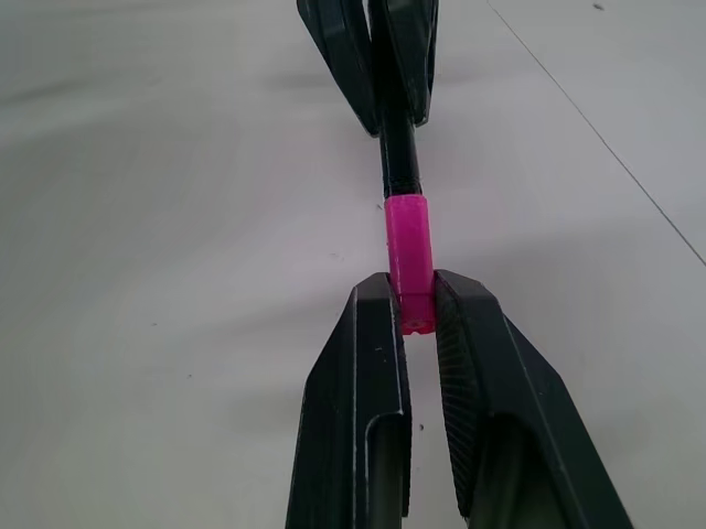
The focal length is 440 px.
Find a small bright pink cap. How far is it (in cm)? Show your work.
Location: (406, 250)
Edge pixels: (404, 194), (417, 332)
Apparent size = sqrt((417 - 404)**2 + (332 - 194)**2) = 139 px
Real size ~ 3.2 cm
Depth = focal length * real size / apparent size = 440 * 3.2 / 139 = 10.1 cm
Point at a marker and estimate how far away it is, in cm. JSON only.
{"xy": [397, 168], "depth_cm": 10.6}
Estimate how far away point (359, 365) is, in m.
0.07
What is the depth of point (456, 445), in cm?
7.4
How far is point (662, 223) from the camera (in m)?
0.23
